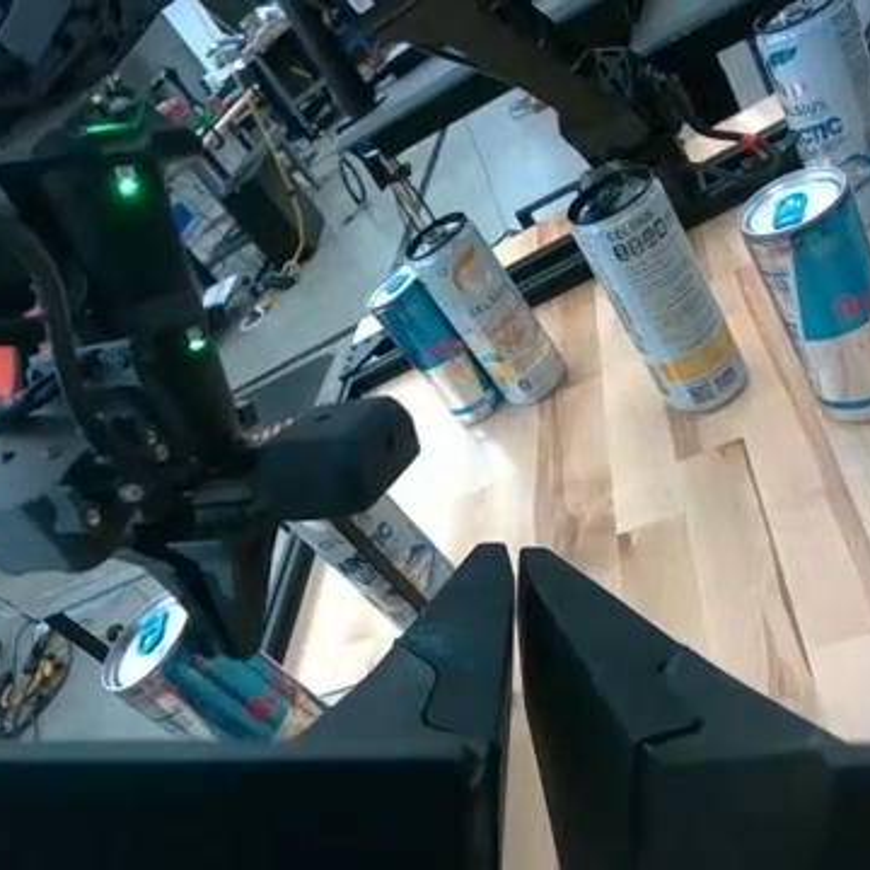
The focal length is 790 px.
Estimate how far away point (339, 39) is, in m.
1.087
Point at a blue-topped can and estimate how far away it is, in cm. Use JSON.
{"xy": [803, 228], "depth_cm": 36.5}
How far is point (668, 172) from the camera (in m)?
0.669
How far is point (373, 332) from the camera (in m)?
0.907
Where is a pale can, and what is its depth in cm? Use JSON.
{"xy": [624, 225], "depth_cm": 43.6}
